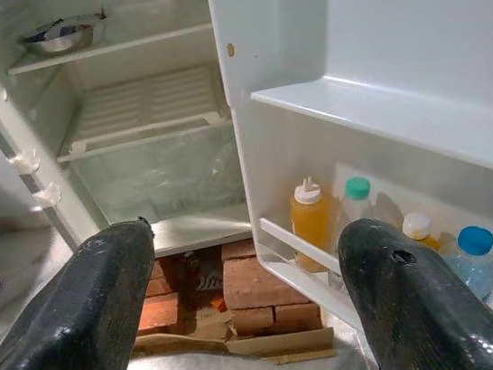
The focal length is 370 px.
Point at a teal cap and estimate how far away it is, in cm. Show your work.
Location: (356, 185)
Endpoints: (346, 188), (369, 188)
Apparent size = 369 - 346 = 23 px
Actual size ≈ 3.1 cm
Distance = focal length · actual size / apparent size = 370 · 3.1 / 23 = 49.9 cm
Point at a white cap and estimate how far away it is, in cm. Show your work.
Location: (308, 194)
Endpoints: (299, 202), (317, 184)
Apparent size = √((317 - 299)² + (202 - 184)²) = 25 px
Actual size ≈ 3.7 cm
Distance = focal length · actual size / apparent size = 370 · 3.7 / 25 = 54.8 cm
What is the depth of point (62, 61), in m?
0.622
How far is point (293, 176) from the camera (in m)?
0.548
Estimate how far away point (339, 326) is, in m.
0.899
